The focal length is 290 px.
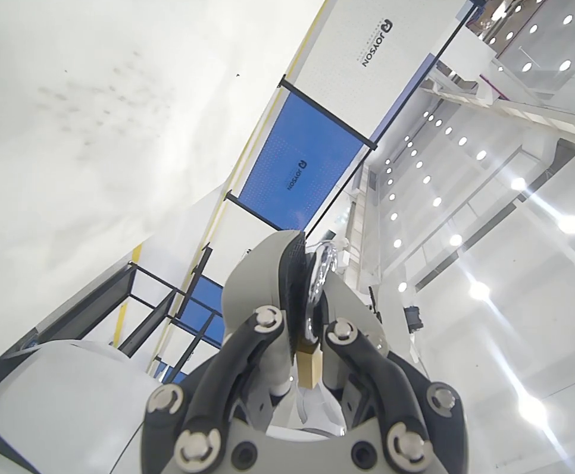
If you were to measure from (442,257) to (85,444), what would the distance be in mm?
10163

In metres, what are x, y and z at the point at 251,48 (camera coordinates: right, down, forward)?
(-0.046, -0.241, 0.381)

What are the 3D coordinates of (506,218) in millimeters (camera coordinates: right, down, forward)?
(6391, -572, 7747)

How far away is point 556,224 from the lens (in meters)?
6.520

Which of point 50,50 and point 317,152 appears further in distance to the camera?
point 317,152

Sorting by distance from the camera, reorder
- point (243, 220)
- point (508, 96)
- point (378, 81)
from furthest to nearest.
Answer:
point (508, 96) → point (243, 220) → point (378, 81)

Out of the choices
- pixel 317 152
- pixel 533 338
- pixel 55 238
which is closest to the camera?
pixel 55 238

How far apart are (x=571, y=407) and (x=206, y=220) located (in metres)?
7.837

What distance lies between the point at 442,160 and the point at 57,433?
39.827 ft

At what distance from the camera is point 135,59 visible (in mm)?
216

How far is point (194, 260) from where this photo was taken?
4988 mm

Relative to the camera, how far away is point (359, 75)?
284.9 centimetres

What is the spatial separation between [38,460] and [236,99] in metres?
0.578

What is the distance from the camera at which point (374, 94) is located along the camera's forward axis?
289.5 centimetres

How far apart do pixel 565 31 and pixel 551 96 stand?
2.382 m

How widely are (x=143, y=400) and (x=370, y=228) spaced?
11.383 meters

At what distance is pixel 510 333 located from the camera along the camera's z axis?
6.395m

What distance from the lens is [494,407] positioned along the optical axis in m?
5.987

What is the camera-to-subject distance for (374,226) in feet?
36.919

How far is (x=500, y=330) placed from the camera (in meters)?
6.631

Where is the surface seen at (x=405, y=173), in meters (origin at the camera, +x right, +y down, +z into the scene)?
(4.876, -2.615, 11.592)

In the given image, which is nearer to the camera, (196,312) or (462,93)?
(196,312)

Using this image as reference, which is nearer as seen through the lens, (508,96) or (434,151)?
(508,96)
